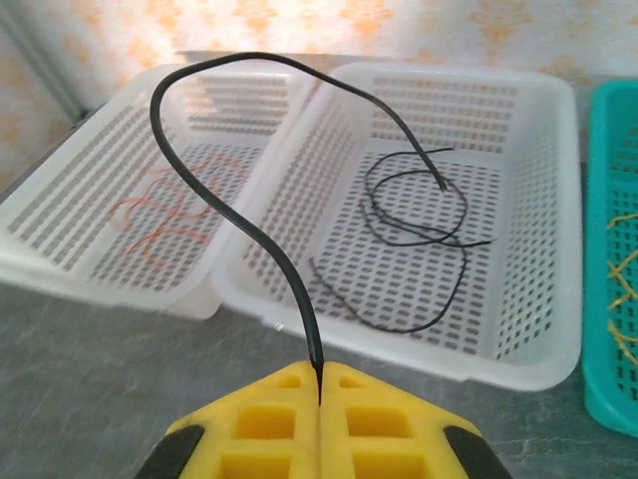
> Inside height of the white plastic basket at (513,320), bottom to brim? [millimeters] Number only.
102
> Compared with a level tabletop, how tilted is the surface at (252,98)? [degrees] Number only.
77
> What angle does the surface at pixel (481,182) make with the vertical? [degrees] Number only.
88
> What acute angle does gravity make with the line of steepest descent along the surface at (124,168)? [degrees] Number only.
16
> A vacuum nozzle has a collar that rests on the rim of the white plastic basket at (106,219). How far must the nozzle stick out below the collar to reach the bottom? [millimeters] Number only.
104
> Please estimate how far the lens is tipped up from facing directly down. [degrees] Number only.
37
